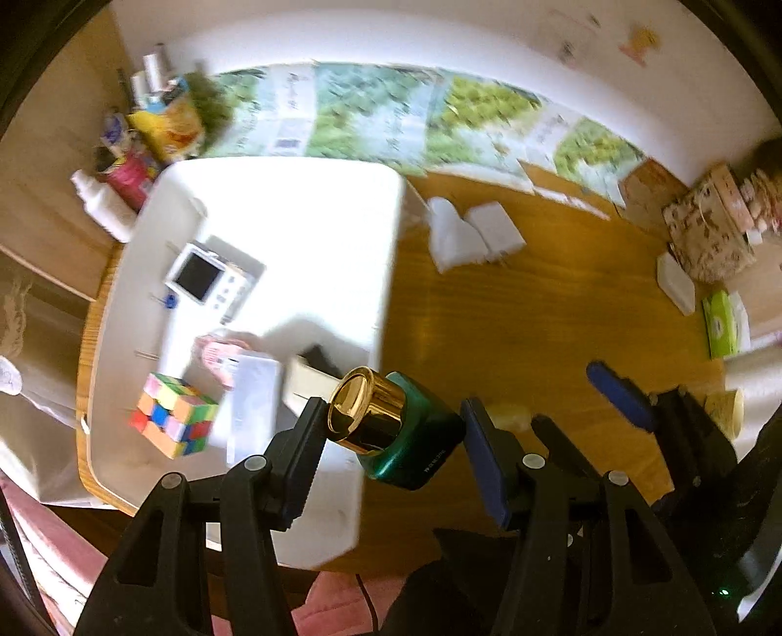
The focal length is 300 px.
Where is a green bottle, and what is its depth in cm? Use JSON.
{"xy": [420, 440], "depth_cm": 9.8}
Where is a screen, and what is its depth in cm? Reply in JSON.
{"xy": [210, 281], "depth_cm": 24.5}
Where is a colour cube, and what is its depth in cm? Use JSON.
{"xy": [174, 420], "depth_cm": 18.5}
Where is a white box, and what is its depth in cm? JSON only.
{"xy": [254, 400], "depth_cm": 19.0}
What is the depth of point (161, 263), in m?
0.235
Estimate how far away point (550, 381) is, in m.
0.285
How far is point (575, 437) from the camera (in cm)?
27.4
